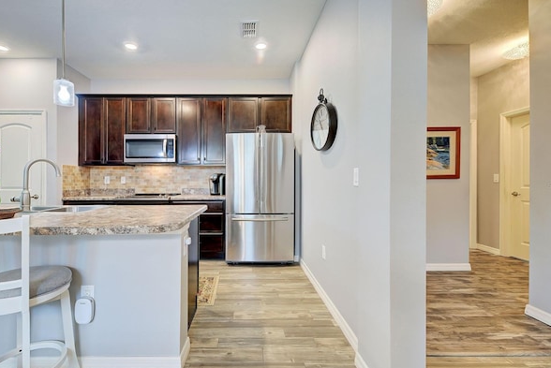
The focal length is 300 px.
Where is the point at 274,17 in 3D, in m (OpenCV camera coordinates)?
(-0.01, -1.63, 2.91)

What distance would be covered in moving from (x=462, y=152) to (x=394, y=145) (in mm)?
2958

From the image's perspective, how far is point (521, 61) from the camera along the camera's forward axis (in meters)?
4.02

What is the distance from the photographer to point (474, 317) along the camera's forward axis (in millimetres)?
2388

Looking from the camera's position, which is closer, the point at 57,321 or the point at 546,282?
the point at 57,321

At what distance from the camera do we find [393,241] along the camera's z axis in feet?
4.43

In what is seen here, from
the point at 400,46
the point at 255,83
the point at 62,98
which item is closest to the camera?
the point at 400,46

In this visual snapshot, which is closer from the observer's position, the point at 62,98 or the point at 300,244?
the point at 62,98

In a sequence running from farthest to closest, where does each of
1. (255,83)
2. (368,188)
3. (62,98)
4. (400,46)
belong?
(255,83)
(62,98)
(368,188)
(400,46)

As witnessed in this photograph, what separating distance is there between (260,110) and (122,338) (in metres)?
3.53

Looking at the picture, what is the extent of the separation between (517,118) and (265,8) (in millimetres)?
3901

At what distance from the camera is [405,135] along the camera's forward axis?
1352mm

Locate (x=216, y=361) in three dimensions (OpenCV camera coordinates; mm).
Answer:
(-361, 1103, 1836)

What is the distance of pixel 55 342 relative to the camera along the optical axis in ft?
5.43

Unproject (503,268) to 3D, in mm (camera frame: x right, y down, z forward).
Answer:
(2941, 1086, 3749)

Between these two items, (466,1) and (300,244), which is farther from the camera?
(300,244)

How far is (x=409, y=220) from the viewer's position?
135cm

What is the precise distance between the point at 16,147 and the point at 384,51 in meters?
4.67

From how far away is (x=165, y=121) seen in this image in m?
4.55

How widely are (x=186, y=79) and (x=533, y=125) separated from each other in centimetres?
436

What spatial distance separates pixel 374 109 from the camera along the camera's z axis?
154cm

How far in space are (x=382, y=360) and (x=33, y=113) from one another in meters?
4.81

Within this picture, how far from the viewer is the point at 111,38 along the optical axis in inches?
134
